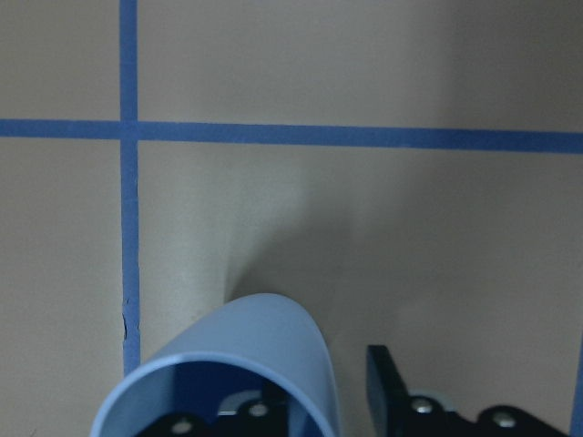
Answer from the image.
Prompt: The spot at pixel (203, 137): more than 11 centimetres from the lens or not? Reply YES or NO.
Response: YES.

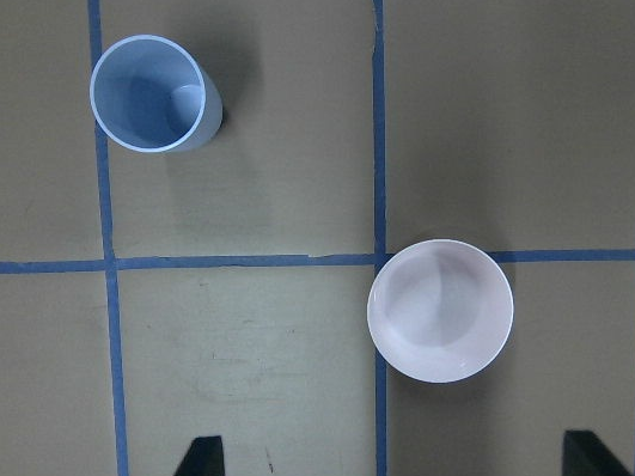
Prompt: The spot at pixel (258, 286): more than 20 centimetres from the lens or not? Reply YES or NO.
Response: YES.

